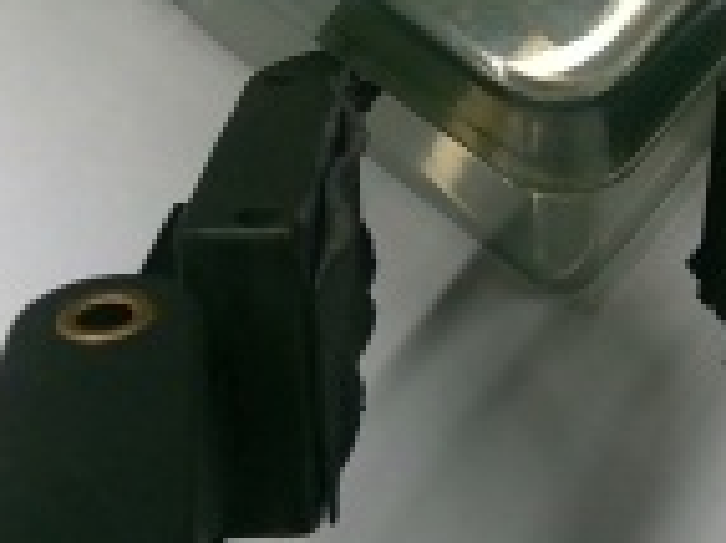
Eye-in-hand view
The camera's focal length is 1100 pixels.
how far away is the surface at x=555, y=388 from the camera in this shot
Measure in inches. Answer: 4.5 in, roughly.
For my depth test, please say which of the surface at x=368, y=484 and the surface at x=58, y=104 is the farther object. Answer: The surface at x=58, y=104 is the farther one.
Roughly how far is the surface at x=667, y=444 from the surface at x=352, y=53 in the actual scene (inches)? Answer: approx 2.0 in
